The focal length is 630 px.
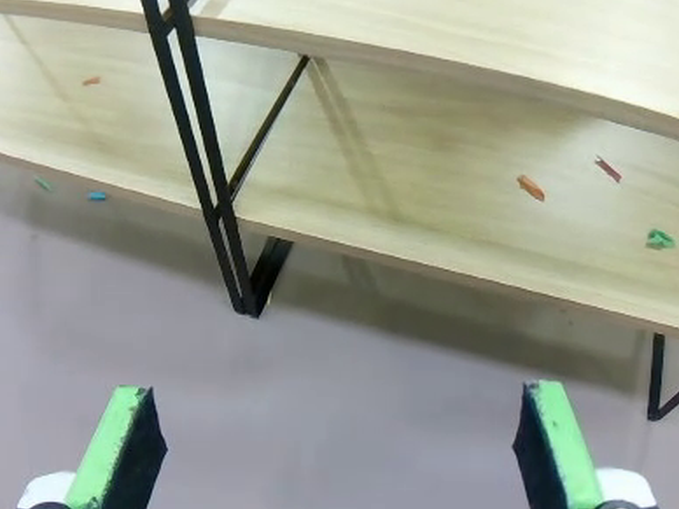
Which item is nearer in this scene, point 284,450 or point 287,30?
point 287,30

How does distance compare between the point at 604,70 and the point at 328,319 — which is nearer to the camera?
the point at 604,70

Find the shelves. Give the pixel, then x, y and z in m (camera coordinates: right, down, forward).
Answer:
(469, 25), at (0.068, -0.119, 0.310)

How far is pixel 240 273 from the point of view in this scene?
21.07 inches

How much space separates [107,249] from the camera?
646 millimetres

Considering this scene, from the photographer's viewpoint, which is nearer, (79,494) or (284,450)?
(79,494)

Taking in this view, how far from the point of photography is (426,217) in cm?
46.4

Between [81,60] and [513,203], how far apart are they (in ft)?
1.430

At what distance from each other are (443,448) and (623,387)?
0.610ft

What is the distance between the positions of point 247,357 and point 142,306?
0.400 feet

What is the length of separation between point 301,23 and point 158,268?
1.272 ft

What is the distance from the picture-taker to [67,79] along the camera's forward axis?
564mm

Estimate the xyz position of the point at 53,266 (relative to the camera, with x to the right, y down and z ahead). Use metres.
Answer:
(-0.308, 0.015, 0.635)

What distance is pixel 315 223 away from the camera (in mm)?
463

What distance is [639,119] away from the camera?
284 millimetres

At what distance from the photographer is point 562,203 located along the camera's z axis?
0.471 m

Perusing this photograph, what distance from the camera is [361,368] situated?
574 millimetres

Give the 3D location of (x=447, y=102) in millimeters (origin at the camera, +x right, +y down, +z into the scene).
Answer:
(94, -131, 533)
